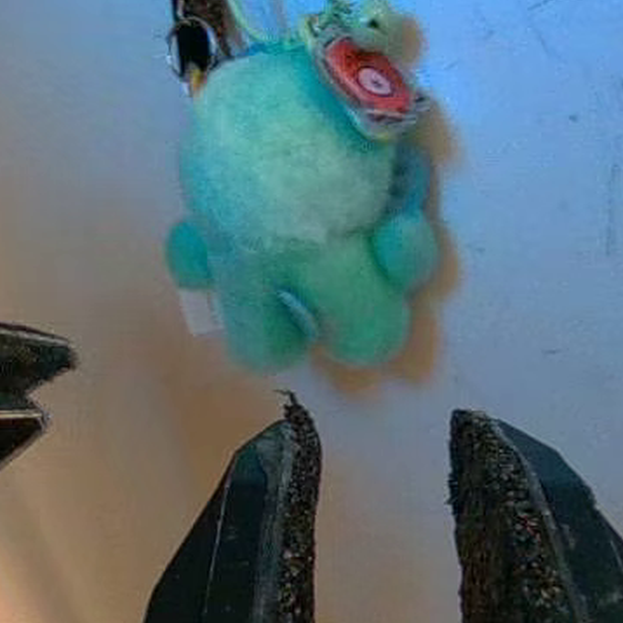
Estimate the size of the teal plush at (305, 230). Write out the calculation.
Real span ≈ 8.2 cm
Edges: (282, 367), (329, 91)
Apparent span = sqrt((329 - 282)^2 + (367 - 91)^2) = 280 px
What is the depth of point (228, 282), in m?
0.21
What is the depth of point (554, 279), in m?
0.18
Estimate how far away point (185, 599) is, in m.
0.08
